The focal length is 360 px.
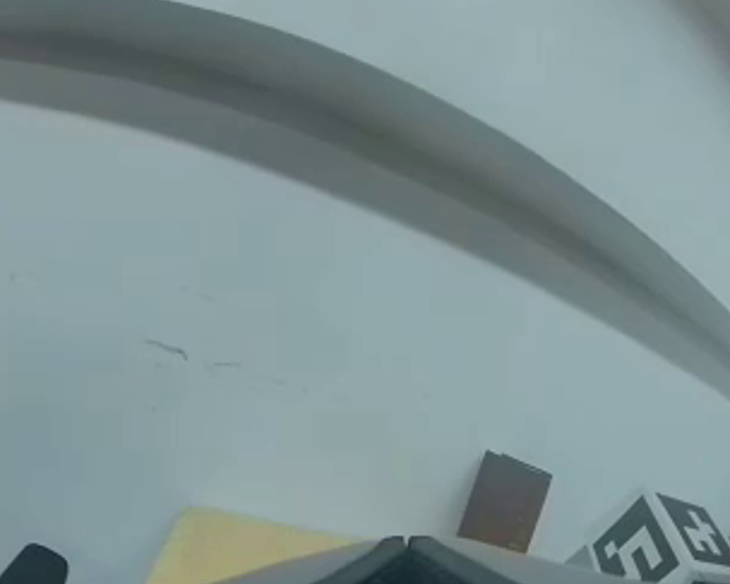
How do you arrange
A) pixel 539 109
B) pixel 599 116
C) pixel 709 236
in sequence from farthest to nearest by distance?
pixel 709 236 → pixel 599 116 → pixel 539 109

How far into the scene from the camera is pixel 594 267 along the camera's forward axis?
0.84 meters

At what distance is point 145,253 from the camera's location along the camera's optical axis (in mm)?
559

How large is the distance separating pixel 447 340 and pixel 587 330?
0.40 metres

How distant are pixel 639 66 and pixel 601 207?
568mm

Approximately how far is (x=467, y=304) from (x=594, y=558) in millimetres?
564

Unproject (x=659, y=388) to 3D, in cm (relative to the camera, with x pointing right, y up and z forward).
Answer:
(88.9, -25.6, 86.8)

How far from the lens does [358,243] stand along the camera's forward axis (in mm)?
661

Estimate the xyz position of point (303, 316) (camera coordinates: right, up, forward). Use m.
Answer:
(-0.103, -0.039, 0.612)

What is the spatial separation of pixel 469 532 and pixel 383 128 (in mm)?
797

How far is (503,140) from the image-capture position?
604 mm

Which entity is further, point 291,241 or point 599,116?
point 599,116

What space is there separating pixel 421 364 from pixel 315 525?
0.35m

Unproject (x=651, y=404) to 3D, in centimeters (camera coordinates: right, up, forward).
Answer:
(84.9, -30.2, 84.8)

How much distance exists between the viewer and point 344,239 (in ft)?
2.15

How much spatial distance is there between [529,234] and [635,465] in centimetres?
73.2

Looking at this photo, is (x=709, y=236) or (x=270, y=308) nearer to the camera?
(x=270, y=308)

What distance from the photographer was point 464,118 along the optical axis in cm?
59.0

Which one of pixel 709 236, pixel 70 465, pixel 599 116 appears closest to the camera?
pixel 70 465

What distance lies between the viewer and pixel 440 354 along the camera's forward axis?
67.0 centimetres

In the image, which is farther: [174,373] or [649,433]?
[649,433]

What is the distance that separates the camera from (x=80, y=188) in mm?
545

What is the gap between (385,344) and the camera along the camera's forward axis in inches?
25.32
